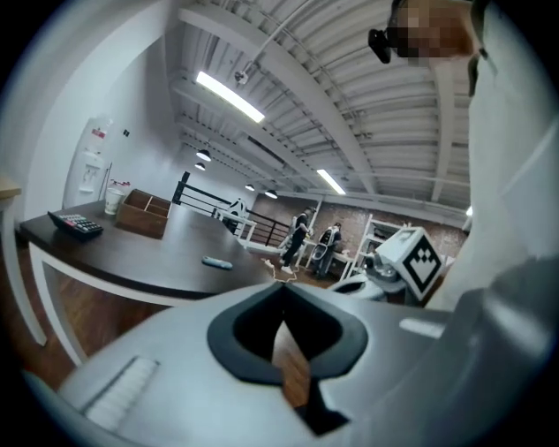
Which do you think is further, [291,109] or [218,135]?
[218,135]

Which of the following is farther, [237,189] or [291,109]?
[237,189]

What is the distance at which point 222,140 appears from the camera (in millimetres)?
3871

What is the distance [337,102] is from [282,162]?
9.014 ft

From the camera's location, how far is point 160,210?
1.485ft

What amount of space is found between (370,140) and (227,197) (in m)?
4.954

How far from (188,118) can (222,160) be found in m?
1.969

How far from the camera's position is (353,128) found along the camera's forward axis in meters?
1.895

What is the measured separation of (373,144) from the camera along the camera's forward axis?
200.2cm

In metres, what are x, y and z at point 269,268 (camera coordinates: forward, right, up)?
(2.735, -0.205, -0.946)

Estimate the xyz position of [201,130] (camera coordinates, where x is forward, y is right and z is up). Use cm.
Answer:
(346.5, -254.7, 305.0)

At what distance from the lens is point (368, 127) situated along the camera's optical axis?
1709 mm

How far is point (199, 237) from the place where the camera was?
0.593 meters

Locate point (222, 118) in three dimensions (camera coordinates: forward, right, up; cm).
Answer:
(292.2, -154.8, 286.3)

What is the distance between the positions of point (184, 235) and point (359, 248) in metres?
3.516

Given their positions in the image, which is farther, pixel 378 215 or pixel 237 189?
pixel 237 189

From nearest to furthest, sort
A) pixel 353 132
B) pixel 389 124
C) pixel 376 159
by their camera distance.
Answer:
pixel 389 124, pixel 353 132, pixel 376 159

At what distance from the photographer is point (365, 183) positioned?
2900mm

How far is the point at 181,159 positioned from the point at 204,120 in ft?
6.321

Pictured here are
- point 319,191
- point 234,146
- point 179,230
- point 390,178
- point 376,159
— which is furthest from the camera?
point 319,191

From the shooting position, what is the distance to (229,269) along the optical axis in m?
0.439

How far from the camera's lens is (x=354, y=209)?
400.0 centimetres

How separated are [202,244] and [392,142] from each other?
3038mm
